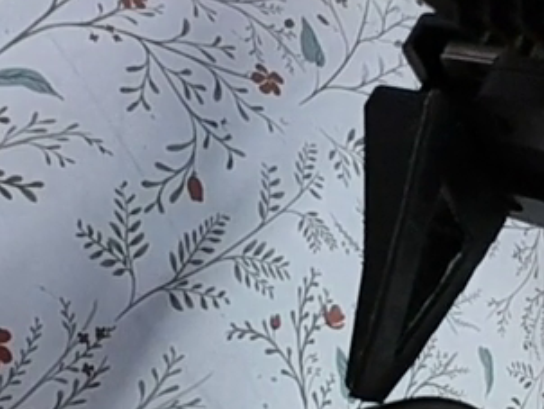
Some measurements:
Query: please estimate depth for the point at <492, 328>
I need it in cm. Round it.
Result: 33 centimeters
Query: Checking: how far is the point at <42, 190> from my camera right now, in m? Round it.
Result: 0.20 meters
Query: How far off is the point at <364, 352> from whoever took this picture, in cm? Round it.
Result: 15 centimeters
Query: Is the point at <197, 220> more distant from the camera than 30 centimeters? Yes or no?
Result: No
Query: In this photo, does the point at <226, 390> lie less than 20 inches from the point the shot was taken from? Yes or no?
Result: Yes
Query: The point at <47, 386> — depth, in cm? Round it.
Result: 17 centimeters
